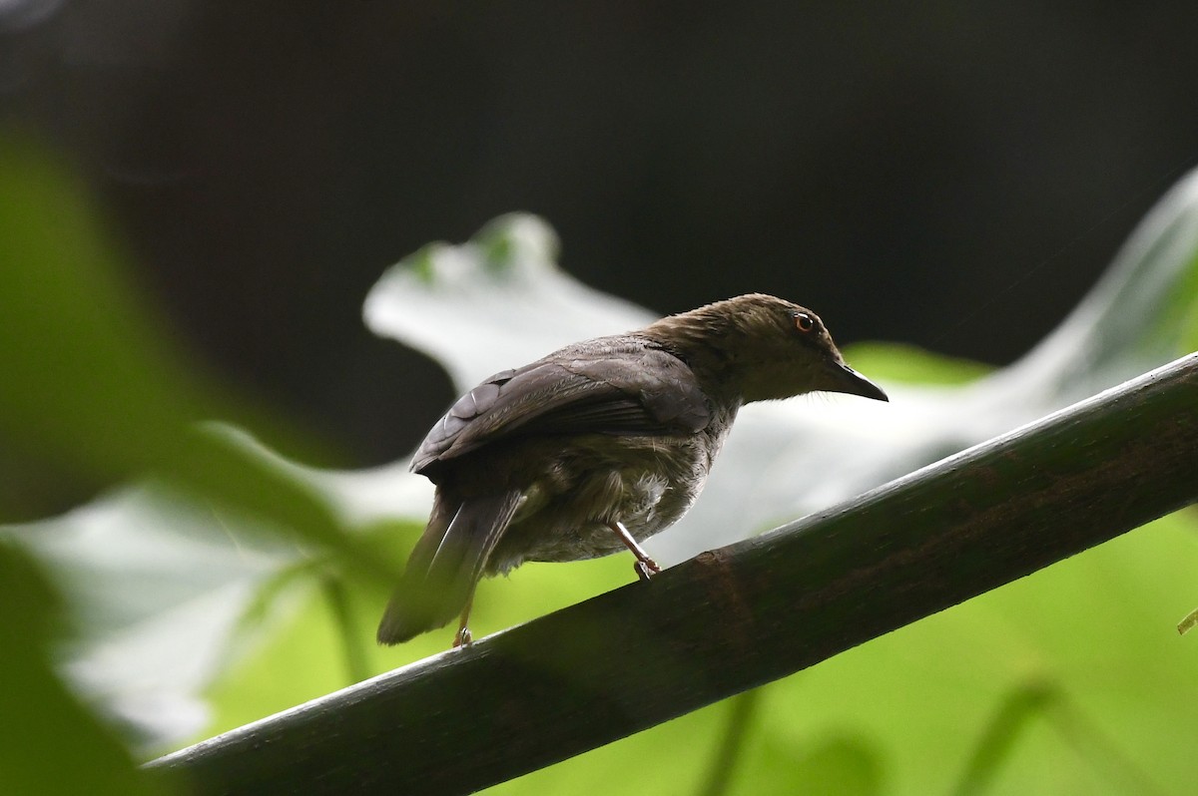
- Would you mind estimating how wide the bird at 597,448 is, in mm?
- Maybe 63 millimeters.
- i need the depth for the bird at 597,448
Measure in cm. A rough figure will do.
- That's 45 centimeters.
